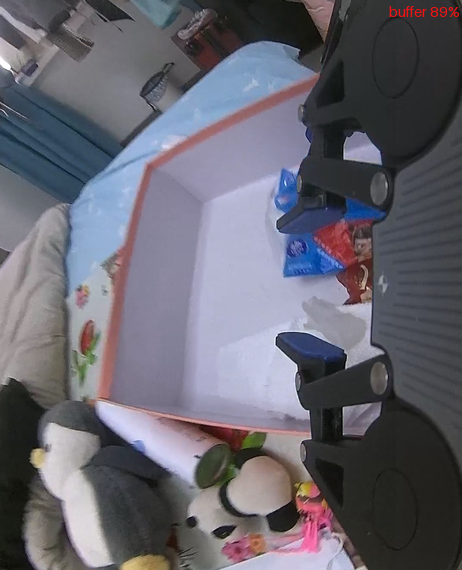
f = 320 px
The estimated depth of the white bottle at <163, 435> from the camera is 31.6 cm.
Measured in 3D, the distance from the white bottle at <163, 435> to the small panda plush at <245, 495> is 11.7 cm.
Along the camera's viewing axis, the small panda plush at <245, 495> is 24.1 cm out.
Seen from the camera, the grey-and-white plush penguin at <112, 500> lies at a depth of 26.7 cm.
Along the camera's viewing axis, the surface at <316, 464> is 8.6 cm out.
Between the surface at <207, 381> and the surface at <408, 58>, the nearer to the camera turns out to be the surface at <408, 58>.
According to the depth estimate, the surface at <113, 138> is 213.3 cm from the camera.
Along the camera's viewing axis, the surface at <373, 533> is 5.1 cm out.
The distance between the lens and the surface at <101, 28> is 140.9 cm.
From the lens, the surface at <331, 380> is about 8.4 cm away.
